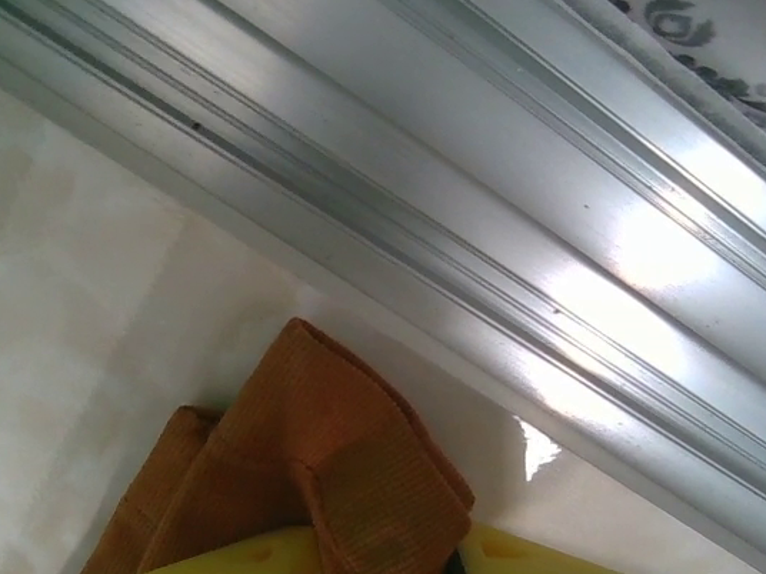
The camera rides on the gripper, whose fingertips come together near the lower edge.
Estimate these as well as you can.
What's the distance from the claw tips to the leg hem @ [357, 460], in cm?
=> 2.2 cm
